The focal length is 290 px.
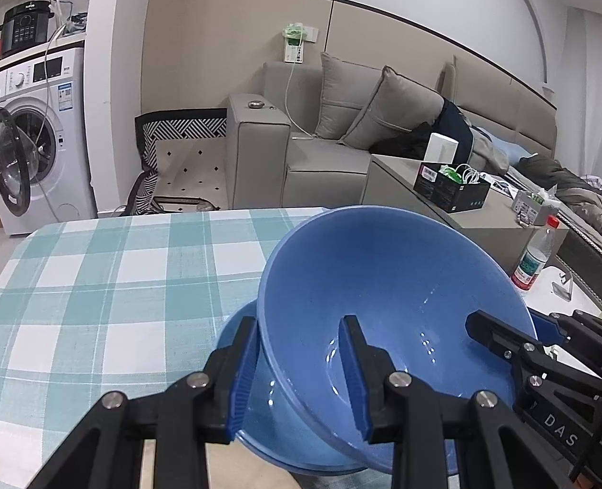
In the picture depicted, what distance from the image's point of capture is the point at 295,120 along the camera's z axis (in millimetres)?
1518

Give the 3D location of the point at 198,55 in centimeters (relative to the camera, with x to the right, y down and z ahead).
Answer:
(-56.6, -104.5, 129.5)

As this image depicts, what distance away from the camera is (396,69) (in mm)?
1607

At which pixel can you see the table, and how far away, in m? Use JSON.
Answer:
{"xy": [79, 294], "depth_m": 0.320}

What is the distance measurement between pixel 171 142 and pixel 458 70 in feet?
6.442

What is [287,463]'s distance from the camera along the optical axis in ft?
0.470

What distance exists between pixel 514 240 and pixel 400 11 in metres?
1.670

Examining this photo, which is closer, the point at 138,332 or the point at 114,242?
the point at 138,332

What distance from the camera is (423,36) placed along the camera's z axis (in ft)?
4.846

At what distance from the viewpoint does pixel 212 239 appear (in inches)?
18.62

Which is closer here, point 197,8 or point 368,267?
point 368,267

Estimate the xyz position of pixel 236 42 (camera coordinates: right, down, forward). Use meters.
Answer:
(-0.353, -1.114, 1.304)

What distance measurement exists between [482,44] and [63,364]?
9.154 feet

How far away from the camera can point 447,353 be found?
0.186m

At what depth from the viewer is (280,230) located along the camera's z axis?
1.714 ft

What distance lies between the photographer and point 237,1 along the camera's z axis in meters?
1.154

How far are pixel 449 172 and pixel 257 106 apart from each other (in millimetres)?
761

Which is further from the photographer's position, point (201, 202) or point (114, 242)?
point (201, 202)
